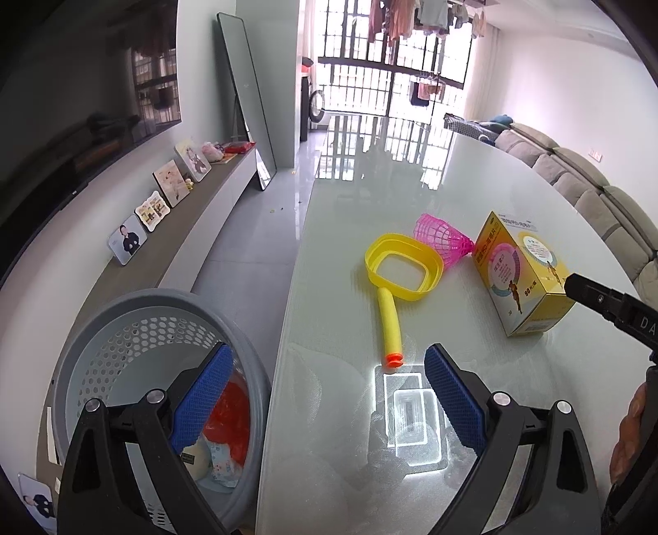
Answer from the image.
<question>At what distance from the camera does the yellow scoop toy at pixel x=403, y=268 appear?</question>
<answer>~0.245 metres</answer>
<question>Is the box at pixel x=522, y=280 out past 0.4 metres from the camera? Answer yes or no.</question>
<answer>No</answer>
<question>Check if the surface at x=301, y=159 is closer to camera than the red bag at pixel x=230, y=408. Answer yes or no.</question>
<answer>No</answer>
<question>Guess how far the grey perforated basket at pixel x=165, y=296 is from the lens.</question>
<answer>~0.229 metres</answer>
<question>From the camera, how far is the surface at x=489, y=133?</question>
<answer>~2.190 metres</answer>
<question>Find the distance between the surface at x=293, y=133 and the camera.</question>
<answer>~1.990 metres</answer>
